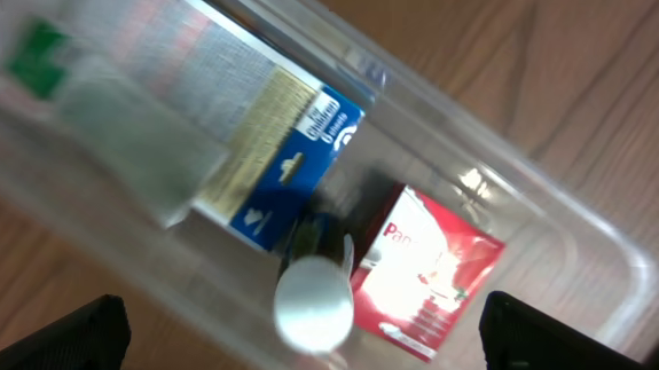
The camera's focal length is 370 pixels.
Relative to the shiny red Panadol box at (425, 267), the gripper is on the left.
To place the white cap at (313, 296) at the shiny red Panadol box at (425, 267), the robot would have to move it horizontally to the right in the image.
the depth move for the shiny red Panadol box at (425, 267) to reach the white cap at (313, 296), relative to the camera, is closer
